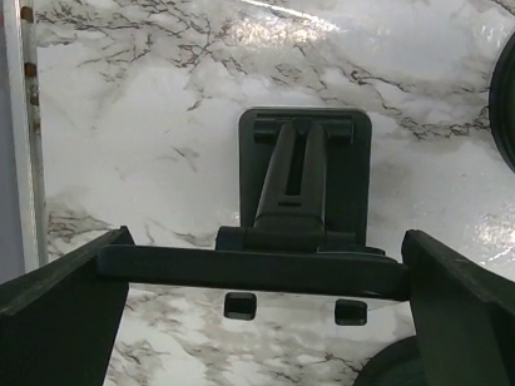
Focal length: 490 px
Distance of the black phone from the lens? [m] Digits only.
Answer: 0.102
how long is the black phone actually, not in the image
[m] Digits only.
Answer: 0.069
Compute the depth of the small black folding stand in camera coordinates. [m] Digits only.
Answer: 0.203
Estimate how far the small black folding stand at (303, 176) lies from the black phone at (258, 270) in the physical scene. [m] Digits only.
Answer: 0.104
